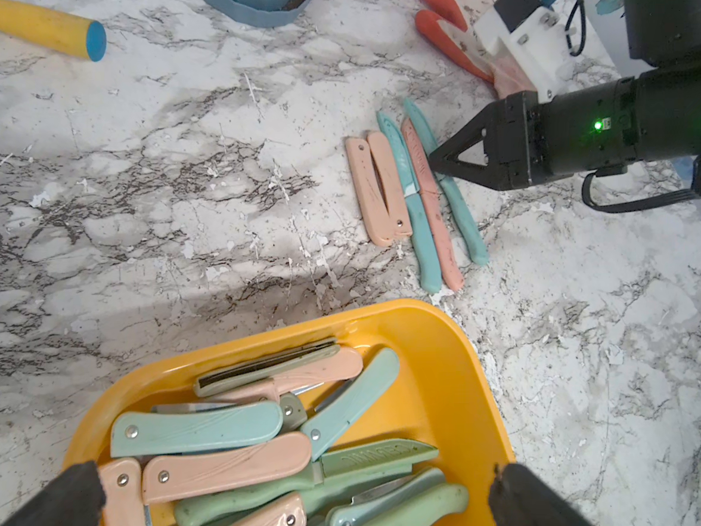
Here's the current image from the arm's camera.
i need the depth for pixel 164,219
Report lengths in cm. I'd say 27.5 centimeters.
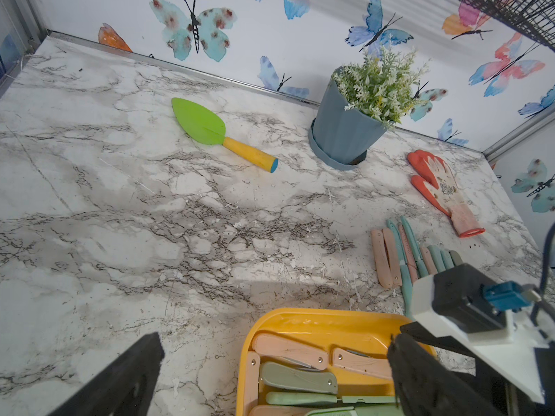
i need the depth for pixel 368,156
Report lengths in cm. I'd say 54.8 centimeters.
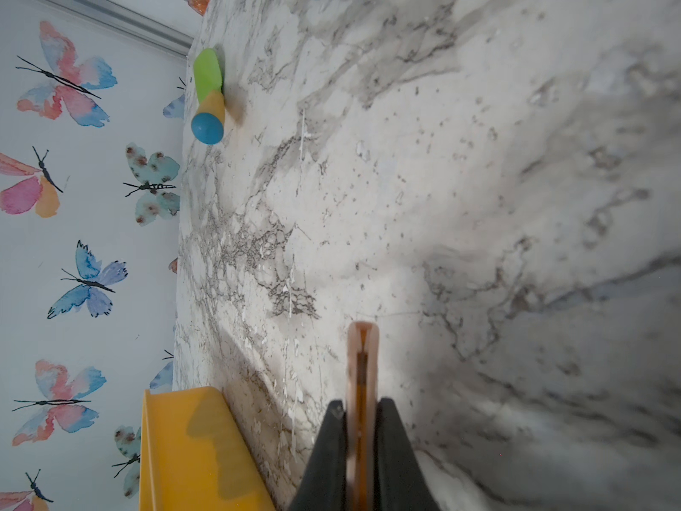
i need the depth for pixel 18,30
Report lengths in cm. I'd say 47.5 centimeters.
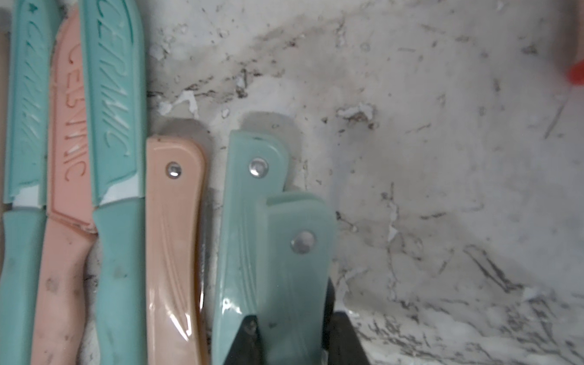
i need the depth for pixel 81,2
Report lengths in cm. I'd say 9.2 centimeters.
